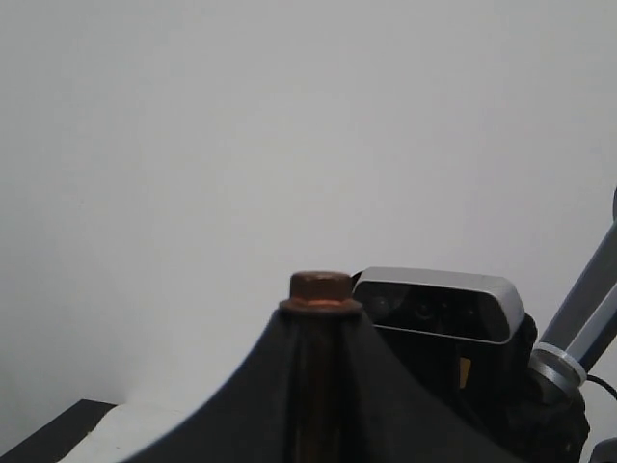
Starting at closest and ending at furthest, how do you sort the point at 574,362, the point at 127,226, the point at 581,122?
the point at 574,362, the point at 581,122, the point at 127,226

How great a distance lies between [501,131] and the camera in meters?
0.627

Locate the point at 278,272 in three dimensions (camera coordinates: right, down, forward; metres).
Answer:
(-0.047, 0.092, 0.712)

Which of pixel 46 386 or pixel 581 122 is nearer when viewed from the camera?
pixel 581 122

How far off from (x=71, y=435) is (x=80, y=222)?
12.11 inches

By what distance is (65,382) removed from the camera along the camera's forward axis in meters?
0.784

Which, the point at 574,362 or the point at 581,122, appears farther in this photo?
the point at 581,122

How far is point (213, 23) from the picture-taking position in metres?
0.625

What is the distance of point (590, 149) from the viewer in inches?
24.60

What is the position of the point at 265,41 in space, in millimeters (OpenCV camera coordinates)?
(-57, -221, 625)

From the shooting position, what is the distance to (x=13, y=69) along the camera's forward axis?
0.674 meters

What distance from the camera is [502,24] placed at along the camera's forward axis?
1.905 ft

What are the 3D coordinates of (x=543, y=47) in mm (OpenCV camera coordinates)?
(285, -199, 585)

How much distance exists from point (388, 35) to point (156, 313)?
0.531 metres

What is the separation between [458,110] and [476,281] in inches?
17.47

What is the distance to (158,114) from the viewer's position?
0.676 meters

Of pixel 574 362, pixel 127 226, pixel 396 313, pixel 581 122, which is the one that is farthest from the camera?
pixel 127 226

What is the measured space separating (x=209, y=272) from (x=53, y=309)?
0.865 feet

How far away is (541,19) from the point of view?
1.883 ft

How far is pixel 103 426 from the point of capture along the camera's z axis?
715mm

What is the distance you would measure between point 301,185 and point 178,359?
1.129 ft

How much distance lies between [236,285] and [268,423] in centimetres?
66.9
